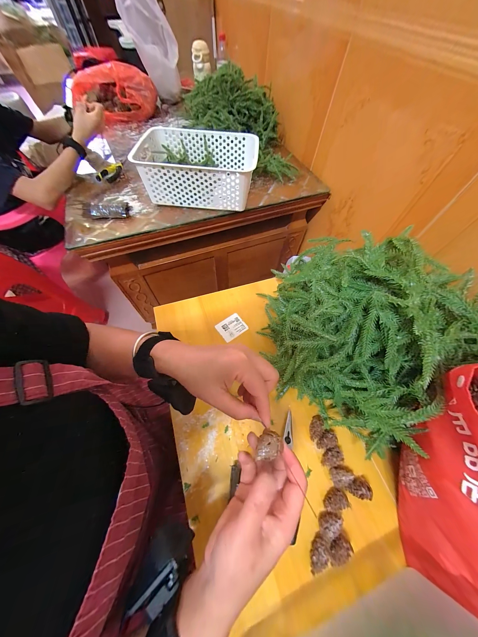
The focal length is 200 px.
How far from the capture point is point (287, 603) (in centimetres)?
25.1

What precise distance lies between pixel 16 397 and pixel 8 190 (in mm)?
742

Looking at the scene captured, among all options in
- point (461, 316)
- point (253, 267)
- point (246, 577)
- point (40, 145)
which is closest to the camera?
point (246, 577)

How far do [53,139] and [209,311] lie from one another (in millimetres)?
962

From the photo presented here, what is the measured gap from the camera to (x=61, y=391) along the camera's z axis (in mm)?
187

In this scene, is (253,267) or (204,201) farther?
(253,267)

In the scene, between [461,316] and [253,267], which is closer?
[461,316]

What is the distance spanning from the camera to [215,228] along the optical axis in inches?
24.11

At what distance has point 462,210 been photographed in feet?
1.271

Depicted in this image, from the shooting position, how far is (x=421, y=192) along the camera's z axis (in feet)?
1.436

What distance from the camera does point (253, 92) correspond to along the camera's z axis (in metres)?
0.716

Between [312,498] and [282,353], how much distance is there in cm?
22.2

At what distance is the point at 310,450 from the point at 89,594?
0.292 m

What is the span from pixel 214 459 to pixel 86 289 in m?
1.291

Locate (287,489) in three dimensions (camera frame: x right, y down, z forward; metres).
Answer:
(0.046, 0.164, 0.192)

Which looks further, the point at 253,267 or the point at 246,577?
the point at 253,267

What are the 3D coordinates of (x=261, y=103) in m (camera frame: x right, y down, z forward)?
(0.081, -0.786, 0.734)

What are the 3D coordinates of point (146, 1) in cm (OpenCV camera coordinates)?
(-35.5, -121.3, 76.7)

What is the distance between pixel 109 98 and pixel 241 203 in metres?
1.014

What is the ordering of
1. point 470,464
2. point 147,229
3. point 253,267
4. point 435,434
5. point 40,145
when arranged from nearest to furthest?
point 470,464, point 435,434, point 147,229, point 253,267, point 40,145

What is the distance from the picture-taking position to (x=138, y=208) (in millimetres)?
573

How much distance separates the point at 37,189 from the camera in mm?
573

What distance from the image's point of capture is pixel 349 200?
0.609 meters
